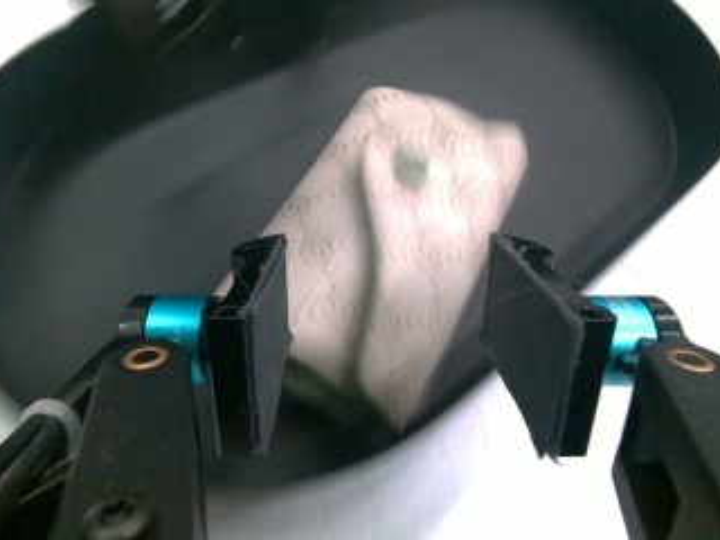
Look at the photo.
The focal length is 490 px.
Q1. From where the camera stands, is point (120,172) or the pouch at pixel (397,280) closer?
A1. the pouch at pixel (397,280)

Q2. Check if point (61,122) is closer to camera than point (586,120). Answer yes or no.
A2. yes

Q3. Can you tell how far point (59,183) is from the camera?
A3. 0.149 m

